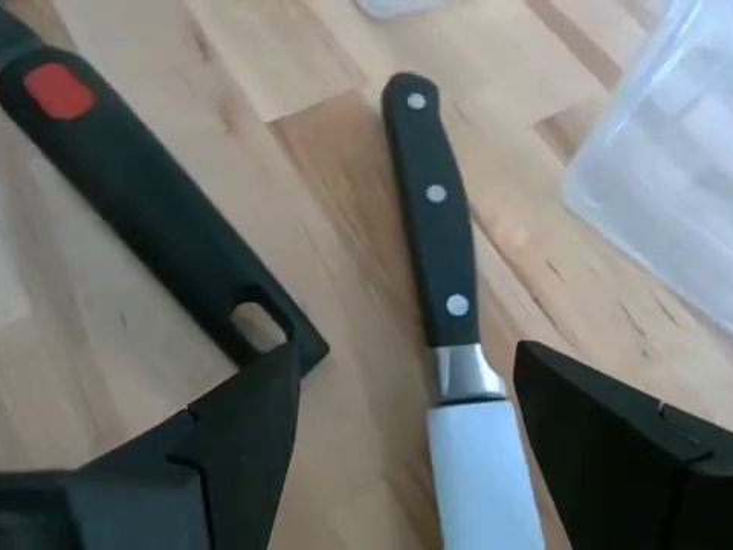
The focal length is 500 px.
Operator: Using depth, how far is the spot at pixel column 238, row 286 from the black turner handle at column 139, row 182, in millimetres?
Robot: 40mm.
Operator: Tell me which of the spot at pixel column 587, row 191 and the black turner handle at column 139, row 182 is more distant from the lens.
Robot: The spot at pixel column 587, row 191.
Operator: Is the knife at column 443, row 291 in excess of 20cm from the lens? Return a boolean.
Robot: False
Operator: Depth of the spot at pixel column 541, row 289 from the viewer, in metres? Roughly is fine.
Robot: 0.17m.
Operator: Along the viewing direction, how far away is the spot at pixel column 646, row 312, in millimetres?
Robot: 169mm.
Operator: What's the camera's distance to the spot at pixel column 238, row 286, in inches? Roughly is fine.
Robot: 5in.
